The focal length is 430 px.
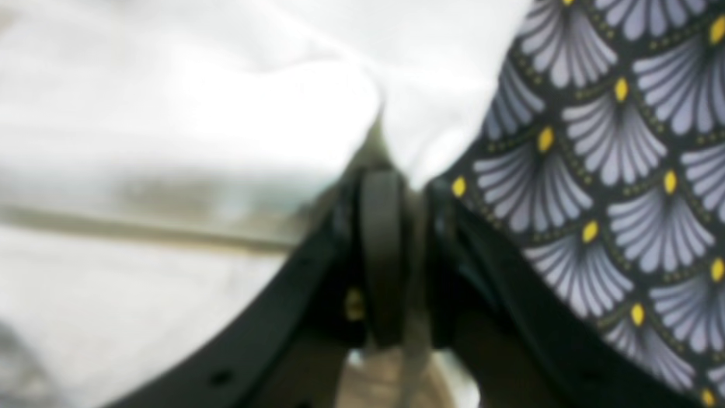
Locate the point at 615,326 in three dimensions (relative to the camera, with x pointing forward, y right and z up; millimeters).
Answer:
(116, 75, -36)

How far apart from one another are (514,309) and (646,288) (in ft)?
0.25

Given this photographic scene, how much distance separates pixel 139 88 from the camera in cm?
11.4

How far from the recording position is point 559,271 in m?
0.12

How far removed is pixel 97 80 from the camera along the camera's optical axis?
115mm

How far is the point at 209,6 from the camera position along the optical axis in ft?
0.36

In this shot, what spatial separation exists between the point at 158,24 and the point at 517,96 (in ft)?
0.30

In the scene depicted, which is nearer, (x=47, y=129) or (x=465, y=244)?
(x=465, y=244)

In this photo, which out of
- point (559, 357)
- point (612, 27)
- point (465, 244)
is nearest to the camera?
point (559, 357)

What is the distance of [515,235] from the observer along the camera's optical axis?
0.385 feet

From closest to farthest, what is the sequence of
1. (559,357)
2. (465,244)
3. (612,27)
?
(559,357)
(465,244)
(612,27)

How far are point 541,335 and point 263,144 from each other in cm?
7.9

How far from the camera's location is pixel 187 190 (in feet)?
0.37

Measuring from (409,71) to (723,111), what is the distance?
0.09m

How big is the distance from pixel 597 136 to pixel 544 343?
2.96 inches

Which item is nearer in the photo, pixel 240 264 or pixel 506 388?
pixel 506 388

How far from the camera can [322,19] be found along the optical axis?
0.11 m

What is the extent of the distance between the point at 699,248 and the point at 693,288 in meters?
0.01

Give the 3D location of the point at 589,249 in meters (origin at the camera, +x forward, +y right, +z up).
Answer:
(0.115, 0.065, -0.013)

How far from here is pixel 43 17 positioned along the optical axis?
4.43 inches

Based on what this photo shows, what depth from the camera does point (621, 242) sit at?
11.4 cm

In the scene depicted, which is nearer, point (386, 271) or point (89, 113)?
point (386, 271)

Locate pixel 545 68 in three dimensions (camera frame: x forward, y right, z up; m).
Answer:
(0.111, 0.049, 0.036)
